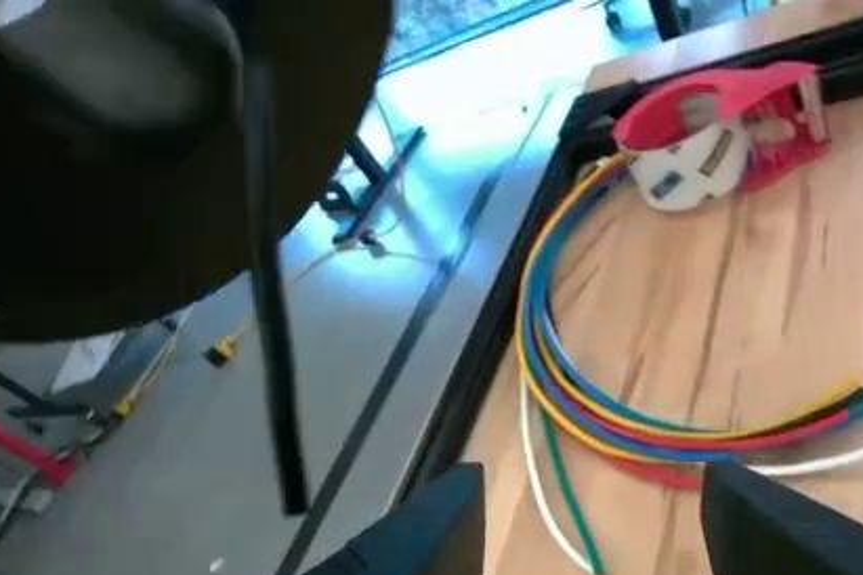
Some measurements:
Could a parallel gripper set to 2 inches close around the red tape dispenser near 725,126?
nope
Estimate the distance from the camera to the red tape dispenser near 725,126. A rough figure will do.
Looks like 17 inches.
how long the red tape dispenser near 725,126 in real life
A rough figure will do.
Estimated 5 inches.
